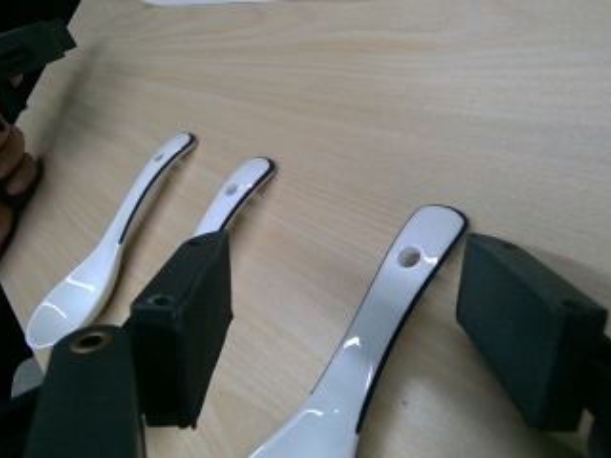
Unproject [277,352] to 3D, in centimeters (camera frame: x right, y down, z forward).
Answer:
(-1.0, 4.4, 14.8)

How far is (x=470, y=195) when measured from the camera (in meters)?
0.126

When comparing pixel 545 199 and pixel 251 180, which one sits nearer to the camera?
pixel 545 199

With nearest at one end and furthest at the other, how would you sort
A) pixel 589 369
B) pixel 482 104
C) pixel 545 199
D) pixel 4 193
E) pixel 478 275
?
pixel 589 369
pixel 478 275
pixel 545 199
pixel 482 104
pixel 4 193

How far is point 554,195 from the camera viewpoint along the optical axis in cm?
11.2

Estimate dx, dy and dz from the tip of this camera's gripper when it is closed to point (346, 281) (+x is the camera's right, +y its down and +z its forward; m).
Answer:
(0.005, 0.009, 0.029)

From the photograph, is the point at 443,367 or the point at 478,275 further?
the point at 443,367

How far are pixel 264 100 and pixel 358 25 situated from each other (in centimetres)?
5.4

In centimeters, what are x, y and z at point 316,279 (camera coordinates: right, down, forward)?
(0.4, 1.8, 14.9)

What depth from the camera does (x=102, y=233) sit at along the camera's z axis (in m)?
0.251

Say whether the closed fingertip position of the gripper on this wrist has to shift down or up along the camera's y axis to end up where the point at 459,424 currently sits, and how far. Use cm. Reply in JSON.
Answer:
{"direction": "down", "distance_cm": 4.2}

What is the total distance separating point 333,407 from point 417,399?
0.077ft

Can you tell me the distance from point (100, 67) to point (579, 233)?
0.371 metres

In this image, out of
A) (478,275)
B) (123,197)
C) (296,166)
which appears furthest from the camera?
(123,197)

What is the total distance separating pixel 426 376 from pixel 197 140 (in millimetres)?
167

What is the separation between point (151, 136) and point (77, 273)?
0.093m

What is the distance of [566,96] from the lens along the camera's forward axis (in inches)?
4.67

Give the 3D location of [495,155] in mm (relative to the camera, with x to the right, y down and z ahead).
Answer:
(57, -22, 125)

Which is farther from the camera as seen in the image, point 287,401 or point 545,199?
point 287,401

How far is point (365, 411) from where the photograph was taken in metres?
0.111

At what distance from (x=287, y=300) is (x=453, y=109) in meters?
0.088

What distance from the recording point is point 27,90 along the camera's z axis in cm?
44.6

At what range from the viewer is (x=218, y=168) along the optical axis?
0.670 ft

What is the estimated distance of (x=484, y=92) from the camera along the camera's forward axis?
5.28 inches

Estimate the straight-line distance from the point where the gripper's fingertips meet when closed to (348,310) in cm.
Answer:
3.1

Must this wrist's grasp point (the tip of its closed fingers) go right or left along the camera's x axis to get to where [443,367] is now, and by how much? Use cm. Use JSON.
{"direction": "right", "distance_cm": 3.0}

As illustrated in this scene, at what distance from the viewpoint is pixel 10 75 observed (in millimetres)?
264
